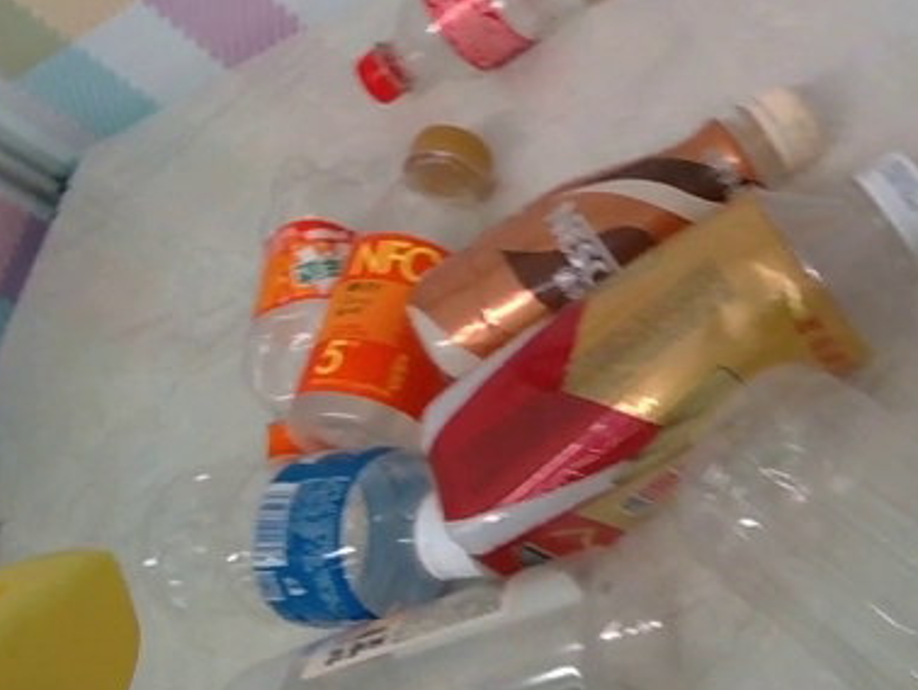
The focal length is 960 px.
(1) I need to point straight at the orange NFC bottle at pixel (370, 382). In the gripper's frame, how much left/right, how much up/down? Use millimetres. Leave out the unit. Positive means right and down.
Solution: (-87, 141)
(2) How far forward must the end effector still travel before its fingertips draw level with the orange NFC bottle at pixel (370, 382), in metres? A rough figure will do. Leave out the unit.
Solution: 0.24
